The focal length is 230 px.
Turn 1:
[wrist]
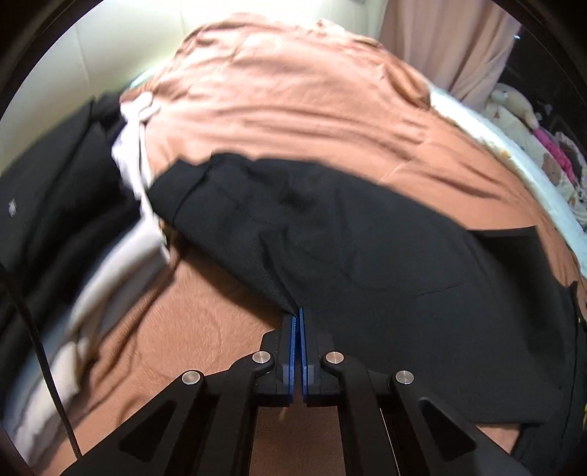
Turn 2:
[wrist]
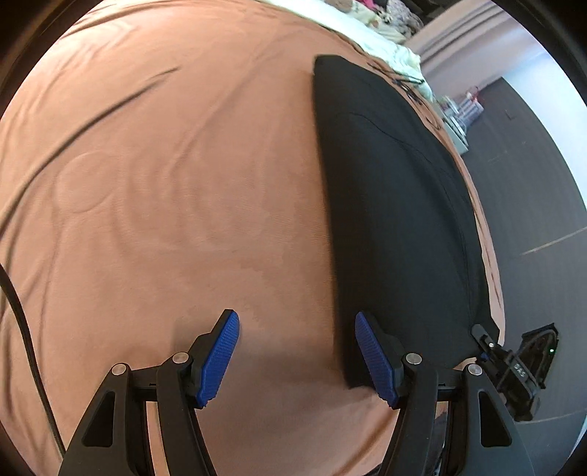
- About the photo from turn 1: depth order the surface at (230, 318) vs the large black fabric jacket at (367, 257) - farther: the large black fabric jacket at (367, 257)
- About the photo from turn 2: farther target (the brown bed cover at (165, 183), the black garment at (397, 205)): the black garment
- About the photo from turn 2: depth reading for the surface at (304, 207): 16.7 cm
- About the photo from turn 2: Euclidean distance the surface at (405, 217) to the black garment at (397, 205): 1.1 cm
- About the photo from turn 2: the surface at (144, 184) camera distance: 11.2 cm
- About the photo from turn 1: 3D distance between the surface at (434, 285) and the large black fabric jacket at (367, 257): 6.4 cm
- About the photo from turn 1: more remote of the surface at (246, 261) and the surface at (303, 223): the surface at (303, 223)
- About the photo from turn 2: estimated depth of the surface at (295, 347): 13.2 cm
